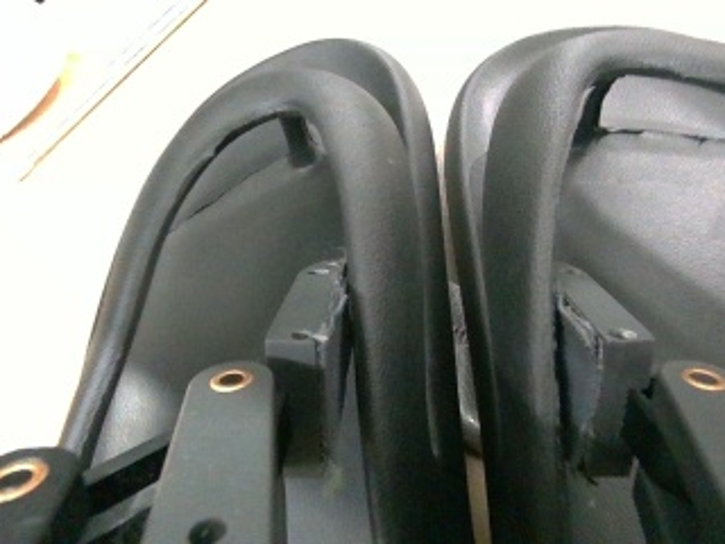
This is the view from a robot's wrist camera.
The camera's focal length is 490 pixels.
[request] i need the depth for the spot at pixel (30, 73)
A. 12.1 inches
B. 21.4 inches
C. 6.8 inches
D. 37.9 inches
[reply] A
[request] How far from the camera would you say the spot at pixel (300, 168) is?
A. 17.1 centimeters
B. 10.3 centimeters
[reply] A
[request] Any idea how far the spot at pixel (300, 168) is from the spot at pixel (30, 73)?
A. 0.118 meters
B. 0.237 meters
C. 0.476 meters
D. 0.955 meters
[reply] B
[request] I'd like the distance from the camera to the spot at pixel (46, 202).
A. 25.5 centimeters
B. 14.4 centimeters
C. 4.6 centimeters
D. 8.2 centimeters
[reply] A
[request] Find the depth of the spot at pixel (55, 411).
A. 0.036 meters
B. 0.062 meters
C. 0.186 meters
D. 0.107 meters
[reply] C
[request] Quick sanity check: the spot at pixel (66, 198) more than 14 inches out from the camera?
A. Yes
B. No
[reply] B
